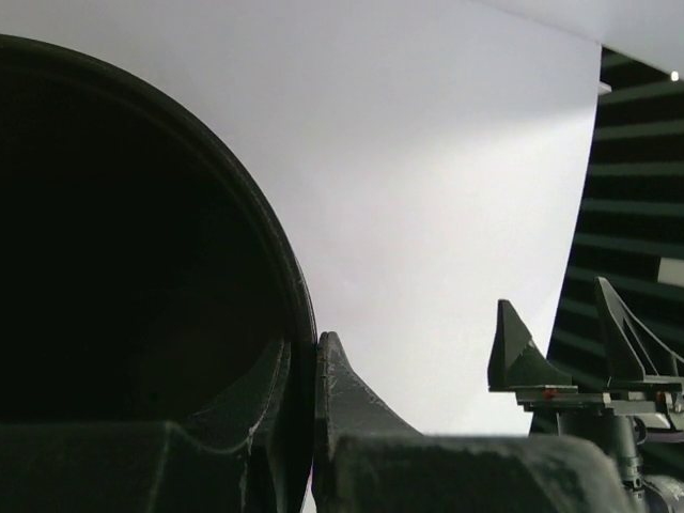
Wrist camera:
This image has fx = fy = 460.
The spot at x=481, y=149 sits 704 mm from the camera.
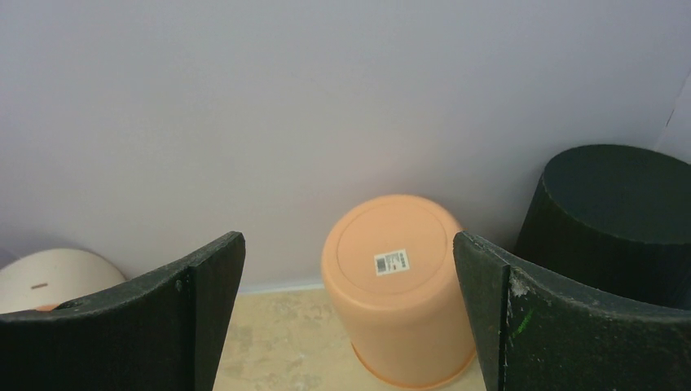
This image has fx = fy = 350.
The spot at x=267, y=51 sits 425 mm from the camera.
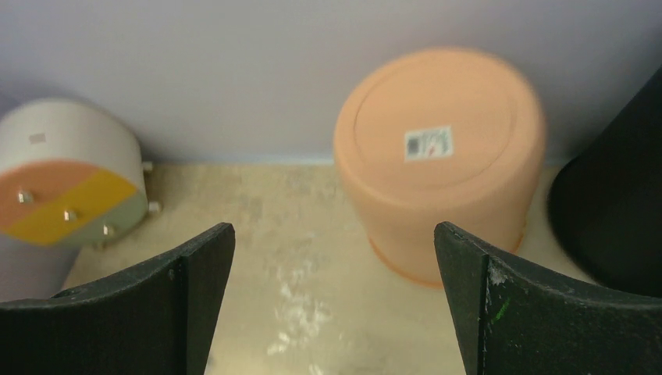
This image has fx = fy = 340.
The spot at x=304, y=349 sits 509 mm from the camera.
